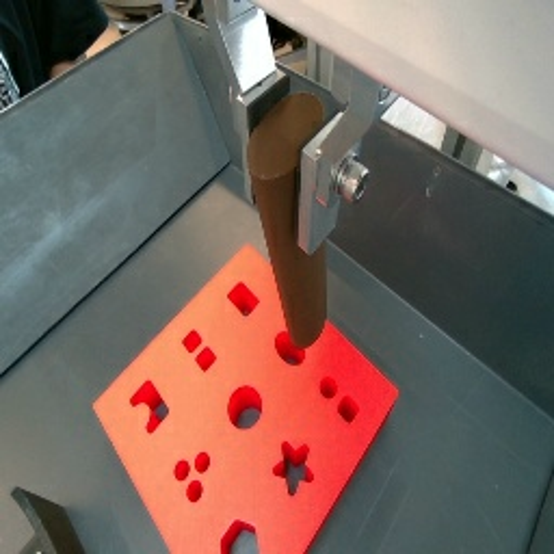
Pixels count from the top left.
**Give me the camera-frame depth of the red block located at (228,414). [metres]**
0.349 metres.

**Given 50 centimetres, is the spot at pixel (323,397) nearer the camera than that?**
Yes.

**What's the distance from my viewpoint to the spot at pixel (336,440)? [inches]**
12.8 inches.

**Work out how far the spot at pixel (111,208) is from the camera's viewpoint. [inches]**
19.6 inches.

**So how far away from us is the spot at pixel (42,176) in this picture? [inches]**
18.1 inches.

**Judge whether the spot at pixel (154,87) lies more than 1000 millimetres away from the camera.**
No.

